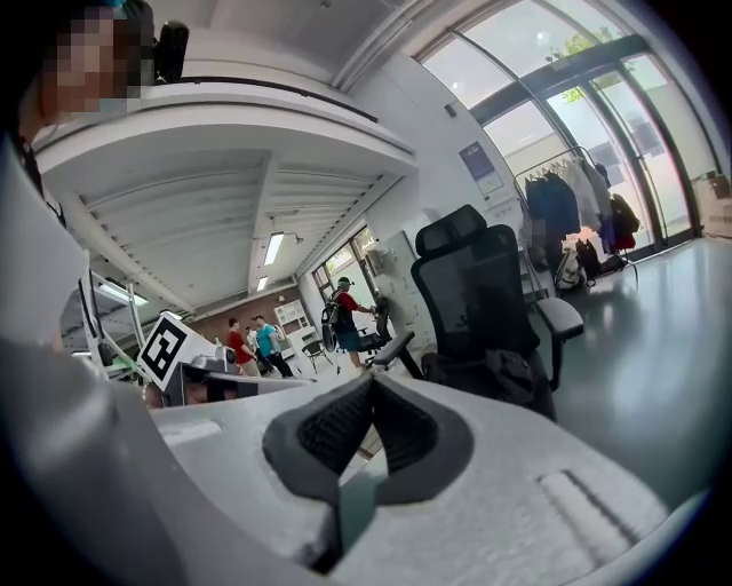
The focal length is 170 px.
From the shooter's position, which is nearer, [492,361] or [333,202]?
[492,361]

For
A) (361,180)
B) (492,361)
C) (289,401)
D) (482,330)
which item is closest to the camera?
(289,401)

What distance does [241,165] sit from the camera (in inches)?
50.02

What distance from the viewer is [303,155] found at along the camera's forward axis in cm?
133.0

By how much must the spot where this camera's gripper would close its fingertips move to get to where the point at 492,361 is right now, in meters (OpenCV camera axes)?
(0.423, 0.205, 0.388)

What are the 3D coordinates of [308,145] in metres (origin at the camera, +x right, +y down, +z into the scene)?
(-0.553, -1.240, 1.247)

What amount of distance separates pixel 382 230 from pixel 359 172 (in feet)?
3.47

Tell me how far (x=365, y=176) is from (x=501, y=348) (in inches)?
109.55

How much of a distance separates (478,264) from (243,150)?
2.05 meters

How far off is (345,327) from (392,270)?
1107 millimetres

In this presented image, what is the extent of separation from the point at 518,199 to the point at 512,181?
22.8 cm

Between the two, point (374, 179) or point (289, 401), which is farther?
point (374, 179)

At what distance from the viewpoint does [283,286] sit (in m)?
4.91

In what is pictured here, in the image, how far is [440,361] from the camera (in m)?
0.61

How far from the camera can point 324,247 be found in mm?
4234

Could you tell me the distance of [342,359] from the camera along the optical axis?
11.296 ft

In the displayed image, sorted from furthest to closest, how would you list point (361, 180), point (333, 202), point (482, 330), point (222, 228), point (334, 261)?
point (334, 261) > point (333, 202) > point (361, 180) > point (222, 228) > point (482, 330)

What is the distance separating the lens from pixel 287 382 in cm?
15.0

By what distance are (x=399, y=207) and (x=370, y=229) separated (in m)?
0.74

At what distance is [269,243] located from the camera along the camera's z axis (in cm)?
237.9

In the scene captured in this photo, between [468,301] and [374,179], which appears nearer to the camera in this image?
[468,301]

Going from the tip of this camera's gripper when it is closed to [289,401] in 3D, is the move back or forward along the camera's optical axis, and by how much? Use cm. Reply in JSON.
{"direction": "back", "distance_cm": 4.1}

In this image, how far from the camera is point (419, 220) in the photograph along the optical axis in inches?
85.22

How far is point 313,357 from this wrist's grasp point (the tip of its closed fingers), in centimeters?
399.9

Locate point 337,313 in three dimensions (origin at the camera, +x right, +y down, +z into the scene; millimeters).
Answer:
(-473, 400, 2479)

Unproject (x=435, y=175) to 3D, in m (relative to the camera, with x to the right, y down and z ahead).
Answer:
(0.906, -1.541, 2.115)

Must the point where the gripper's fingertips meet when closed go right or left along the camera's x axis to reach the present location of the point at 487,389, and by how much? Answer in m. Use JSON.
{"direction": "right", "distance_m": 0.392}
